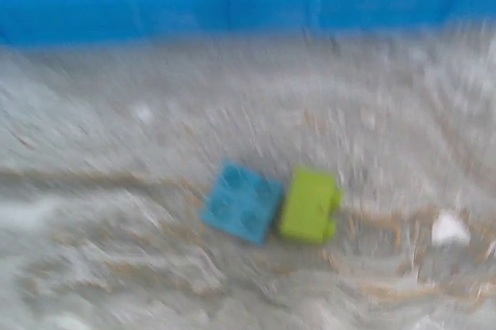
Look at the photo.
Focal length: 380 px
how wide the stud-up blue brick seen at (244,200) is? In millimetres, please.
32 millimetres
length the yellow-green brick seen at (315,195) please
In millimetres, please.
33 millimetres
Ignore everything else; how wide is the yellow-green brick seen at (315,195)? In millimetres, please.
23 millimetres
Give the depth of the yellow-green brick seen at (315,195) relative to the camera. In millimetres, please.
172 millimetres
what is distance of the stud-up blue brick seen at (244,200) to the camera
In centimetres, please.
18.2 centimetres
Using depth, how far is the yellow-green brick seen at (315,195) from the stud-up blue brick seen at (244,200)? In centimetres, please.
3.5 centimetres
